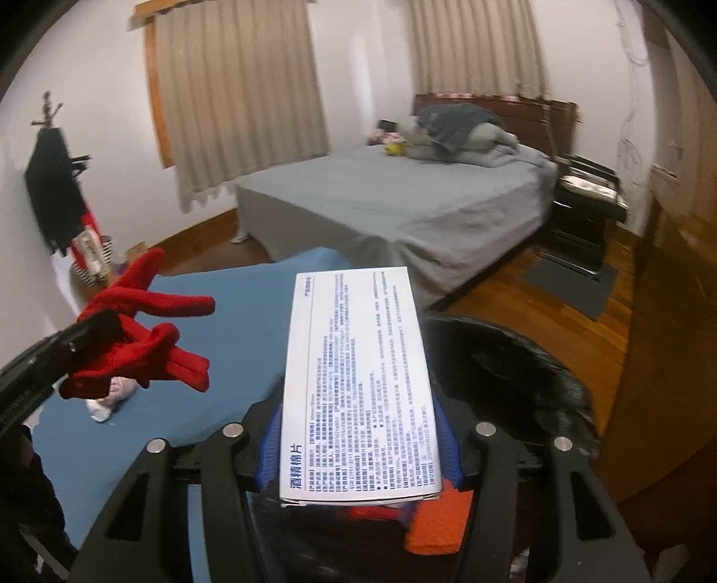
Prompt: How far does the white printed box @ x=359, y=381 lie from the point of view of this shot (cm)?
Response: Around 10.7 centimeters

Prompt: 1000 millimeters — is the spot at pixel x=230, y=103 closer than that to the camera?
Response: No

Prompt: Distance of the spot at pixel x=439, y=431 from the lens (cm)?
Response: Around 8.9 centimeters

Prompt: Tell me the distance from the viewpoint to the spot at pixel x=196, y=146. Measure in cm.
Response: Around 179.8 centimeters

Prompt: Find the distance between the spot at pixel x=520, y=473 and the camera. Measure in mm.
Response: Around 62 millimeters

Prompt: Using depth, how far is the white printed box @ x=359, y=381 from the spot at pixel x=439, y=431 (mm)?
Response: Around 37 millimeters

